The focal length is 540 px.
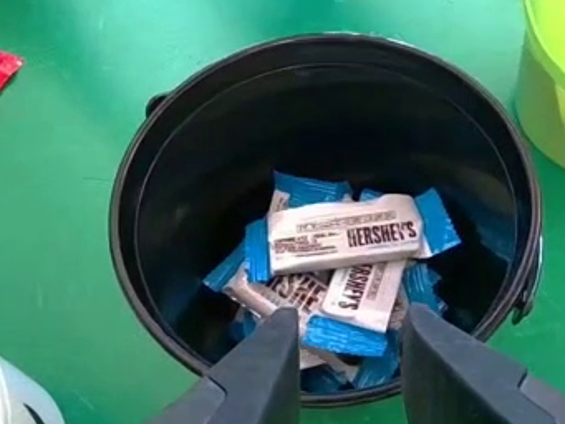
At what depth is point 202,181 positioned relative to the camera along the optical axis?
0.25 meters

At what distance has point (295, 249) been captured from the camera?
0.24 m

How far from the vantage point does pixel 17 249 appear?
1.076 feet

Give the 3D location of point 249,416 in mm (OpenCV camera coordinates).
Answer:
(-4, 23, 60)

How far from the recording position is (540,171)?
0.31 metres

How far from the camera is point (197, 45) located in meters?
0.39

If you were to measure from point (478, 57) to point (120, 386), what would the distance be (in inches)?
11.73

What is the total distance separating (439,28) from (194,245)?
0.784ft

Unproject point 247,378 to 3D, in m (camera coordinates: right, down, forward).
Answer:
(-0.005, 0.022, 0.070)

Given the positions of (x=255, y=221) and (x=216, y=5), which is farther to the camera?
(x=216, y=5)

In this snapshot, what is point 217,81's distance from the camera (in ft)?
0.73

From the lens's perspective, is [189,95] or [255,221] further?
[255,221]

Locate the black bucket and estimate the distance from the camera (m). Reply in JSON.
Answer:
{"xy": [323, 211], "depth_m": 0.243}

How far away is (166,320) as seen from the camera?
19.7 cm

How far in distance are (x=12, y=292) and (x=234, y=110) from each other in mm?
180

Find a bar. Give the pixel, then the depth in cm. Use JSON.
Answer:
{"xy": [343, 237], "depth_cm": 23.8}

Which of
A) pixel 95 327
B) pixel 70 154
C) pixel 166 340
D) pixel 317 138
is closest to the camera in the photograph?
pixel 166 340

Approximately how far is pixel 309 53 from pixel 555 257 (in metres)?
0.17

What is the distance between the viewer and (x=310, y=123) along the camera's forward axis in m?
0.25
